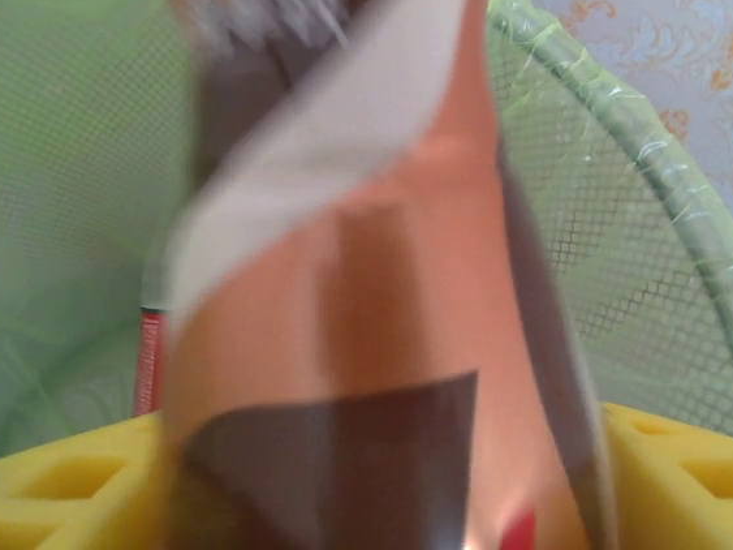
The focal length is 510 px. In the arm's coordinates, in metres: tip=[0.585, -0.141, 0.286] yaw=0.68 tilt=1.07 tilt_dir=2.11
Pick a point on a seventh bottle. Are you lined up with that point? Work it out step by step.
Seventh bottle: at (373, 316)
Where the gripper would land if lowered vertically: (405, 424)
Gap right in the image ~ -0.015 m
Gap up in the image ~ 0.002 m
Image right, in the arm's axes = (cos(yaw), sin(yaw)) = (cos(0.68), sin(0.68)) = (0.778, 0.629)
Image up, in the arm's axes = (-sin(yaw), cos(yaw)) = (-0.629, 0.778)
Move = gap right * image right + gap up * image up = -0.015 * (0.778, 0.629) + 0.002 * (-0.629, 0.778) = (-0.013, -0.008) m
Target = tip + move = (0.585, -0.141) + (-0.013, -0.008) = (0.572, -0.149) m
Length of the move = sqrt((-0.013)**2 + (-0.008)**2) = 0.015 m
Lined up (within 0.02 m)? 0.015 < 0.02, so yes
